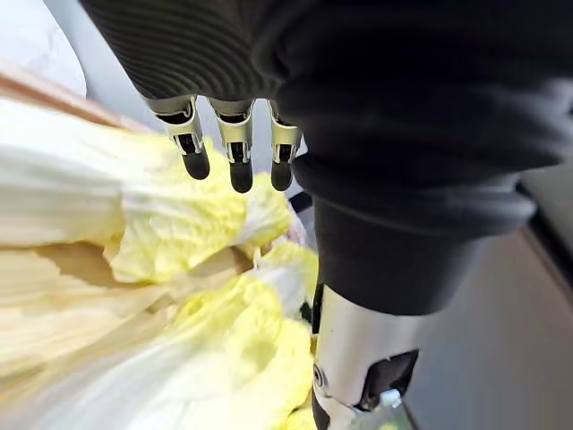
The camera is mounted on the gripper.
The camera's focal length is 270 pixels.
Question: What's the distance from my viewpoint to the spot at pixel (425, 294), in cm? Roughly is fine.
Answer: 6 centimeters

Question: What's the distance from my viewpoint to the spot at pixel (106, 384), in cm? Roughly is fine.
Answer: 12 centimeters

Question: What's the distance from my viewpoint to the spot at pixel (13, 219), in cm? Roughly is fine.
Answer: 13 centimeters

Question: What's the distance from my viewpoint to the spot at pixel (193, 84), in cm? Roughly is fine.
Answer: 9 centimeters

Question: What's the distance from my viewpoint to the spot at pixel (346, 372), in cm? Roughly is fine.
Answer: 8 centimeters

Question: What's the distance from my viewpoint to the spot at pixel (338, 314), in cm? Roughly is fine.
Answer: 7 centimeters

